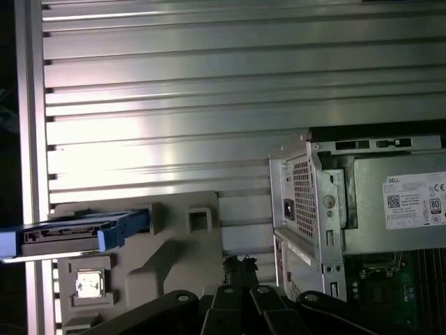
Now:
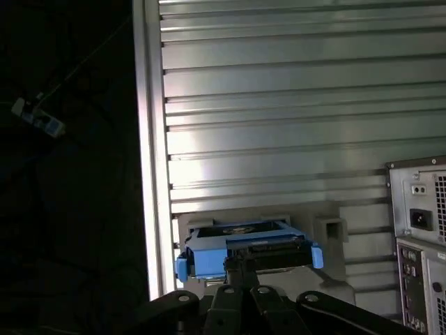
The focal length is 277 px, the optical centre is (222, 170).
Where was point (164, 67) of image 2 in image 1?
[45, 57]
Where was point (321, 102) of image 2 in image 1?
[203, 91]
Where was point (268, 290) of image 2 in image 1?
on the gripper
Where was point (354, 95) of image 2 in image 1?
[238, 84]
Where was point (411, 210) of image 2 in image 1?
[284, 200]
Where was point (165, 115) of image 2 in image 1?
[45, 105]
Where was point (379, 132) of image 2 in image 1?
[263, 122]
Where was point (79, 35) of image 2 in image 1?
hidden
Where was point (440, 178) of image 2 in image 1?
[294, 166]
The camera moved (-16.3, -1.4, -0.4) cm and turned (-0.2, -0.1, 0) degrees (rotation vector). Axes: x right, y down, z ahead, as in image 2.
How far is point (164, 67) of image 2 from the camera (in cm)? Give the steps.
Match in image 1: (45, 57)
Lens distortion: small
Corrected for the turn = (45, 57) rotated by (0.2, 0.1, 0) degrees = (45, 56)
Disparity in x = 45 - 164 = -119 px
Pixels from centre = 45 - 222 = -177 px
Depth = (focal length × move right - pixels from centre × move ahead) / disparity = (277 × (-16.3) - (-177) × (-0.4)) / (-119) = (-4515.1 - 70.8) / (-119) = -4585.9 / (-119) = 38.5 cm
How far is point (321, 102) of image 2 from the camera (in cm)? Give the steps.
Match in image 1: (203, 91)
Lens distortion: small
Corrected for the turn = (203, 91) rotated by (0.2, 0.1, 0) degrees = (203, 90)
Disparity in x = 203 - 321 = -118 px
Pixels from centre = 203 - 222 = -19 px
Depth = (focal length × move right - pixels from centre × move ahead) / disparity = (277 × (-16.3) - (-19) × (-0.4)) / (-118) = (-4515.1 - 7.6) / (-118) = -4522.7 / (-118) = 38.3 cm
